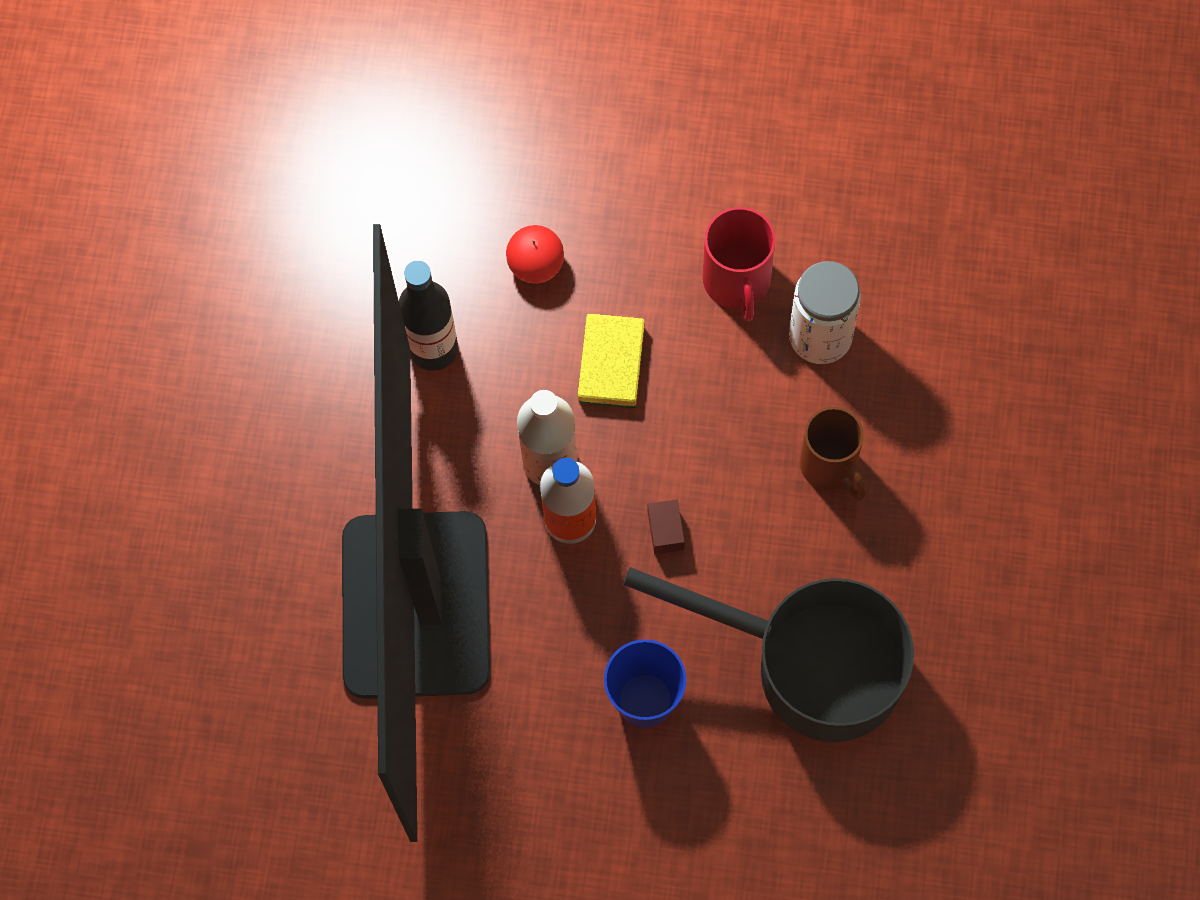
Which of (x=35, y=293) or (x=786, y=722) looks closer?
(x=786, y=722)

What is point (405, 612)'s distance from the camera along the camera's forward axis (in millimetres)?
2787

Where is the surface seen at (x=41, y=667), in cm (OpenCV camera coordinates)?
(-64.8, 25.2, 297.0)

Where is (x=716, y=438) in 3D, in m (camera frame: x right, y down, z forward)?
(0.139, -0.014, 3.048)

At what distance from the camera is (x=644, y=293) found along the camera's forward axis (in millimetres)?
3110

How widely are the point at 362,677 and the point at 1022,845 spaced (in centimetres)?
77.5

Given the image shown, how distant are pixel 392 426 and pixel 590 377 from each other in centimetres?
39.6

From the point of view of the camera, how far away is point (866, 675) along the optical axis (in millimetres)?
2946

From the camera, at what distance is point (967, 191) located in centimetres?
314.7

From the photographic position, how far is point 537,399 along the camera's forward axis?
2852 mm

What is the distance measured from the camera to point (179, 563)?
3.008 metres

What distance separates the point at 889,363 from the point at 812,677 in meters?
0.401

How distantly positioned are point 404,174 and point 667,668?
2.360 ft

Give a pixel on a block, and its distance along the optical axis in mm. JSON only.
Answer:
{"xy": [665, 526], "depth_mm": 2980}

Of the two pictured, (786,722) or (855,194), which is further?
(855,194)

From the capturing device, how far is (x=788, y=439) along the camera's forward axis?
3.046 metres

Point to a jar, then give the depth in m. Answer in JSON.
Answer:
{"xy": [824, 312], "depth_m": 2.939}

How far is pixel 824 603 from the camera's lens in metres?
2.968
